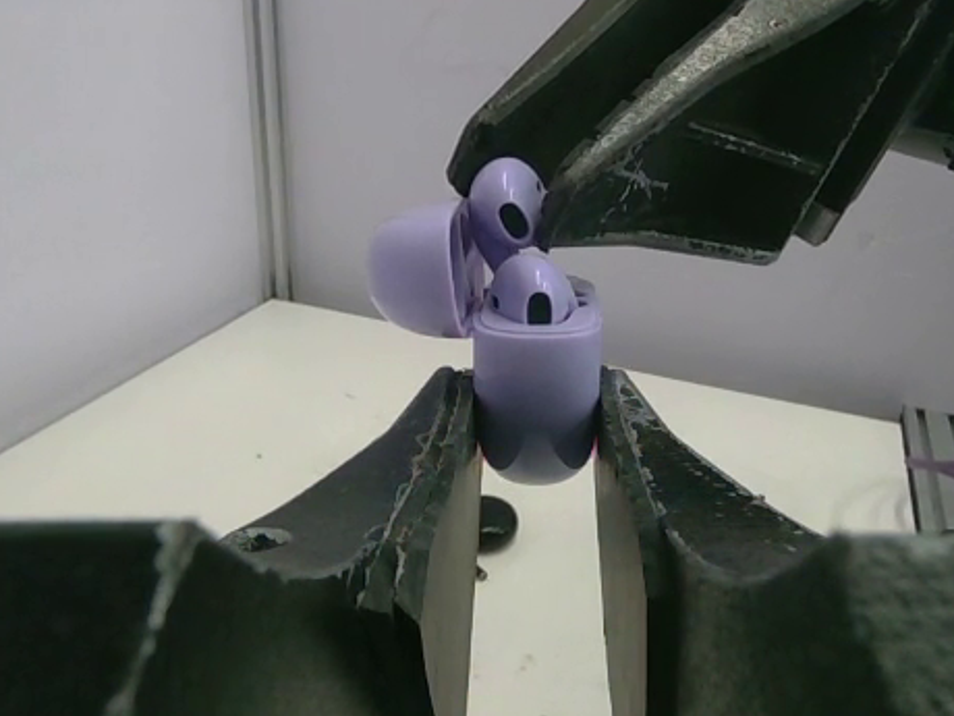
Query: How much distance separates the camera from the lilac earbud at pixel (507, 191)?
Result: 13.4cm
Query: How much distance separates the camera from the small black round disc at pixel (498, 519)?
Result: 58.2cm
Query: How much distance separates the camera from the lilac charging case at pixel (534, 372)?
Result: 12.2cm
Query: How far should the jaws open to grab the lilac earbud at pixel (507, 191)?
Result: 1.2cm
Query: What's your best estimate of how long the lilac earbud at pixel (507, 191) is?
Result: 1.8cm
